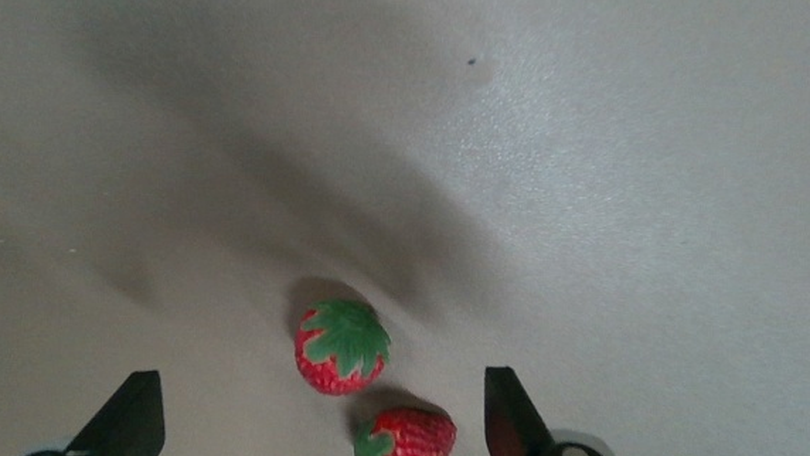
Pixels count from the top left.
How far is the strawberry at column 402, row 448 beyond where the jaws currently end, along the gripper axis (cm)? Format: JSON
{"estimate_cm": 1.4}

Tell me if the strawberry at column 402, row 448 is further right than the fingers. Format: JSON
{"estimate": true}

